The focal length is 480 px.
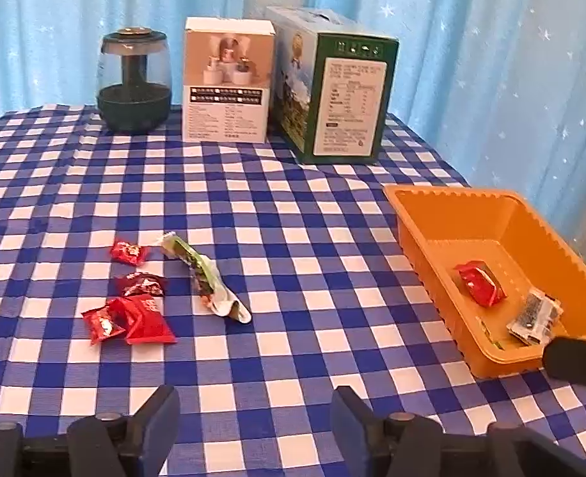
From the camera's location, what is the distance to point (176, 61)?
3.009 feet

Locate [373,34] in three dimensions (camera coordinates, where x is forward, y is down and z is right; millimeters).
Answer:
(635, -291, 118)

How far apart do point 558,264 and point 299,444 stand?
15.06 inches

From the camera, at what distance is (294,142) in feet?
2.403

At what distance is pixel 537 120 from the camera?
38.46 inches

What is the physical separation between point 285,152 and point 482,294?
38.2 cm

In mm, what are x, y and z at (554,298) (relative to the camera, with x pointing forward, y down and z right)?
(510, 65, 316)

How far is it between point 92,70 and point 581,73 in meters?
1.116

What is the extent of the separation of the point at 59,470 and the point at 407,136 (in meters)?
0.877

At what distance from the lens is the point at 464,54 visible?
0.947 meters

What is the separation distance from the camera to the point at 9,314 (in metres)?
0.394

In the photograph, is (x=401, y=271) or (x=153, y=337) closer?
(x=153, y=337)

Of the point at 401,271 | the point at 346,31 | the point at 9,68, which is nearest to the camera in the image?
the point at 401,271

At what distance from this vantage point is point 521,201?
59.1 cm

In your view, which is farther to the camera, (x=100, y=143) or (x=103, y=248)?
(x=100, y=143)

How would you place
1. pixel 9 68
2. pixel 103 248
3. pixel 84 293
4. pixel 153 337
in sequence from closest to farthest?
pixel 153 337 < pixel 84 293 < pixel 103 248 < pixel 9 68

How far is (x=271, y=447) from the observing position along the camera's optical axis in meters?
0.334

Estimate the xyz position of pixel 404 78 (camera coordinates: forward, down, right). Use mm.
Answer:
(959, -340, 238)

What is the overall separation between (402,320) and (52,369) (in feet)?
1.095

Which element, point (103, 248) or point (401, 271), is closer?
point (103, 248)

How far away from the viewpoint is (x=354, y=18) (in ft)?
2.912

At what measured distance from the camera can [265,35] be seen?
66.5 cm

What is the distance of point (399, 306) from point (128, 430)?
0.421 m
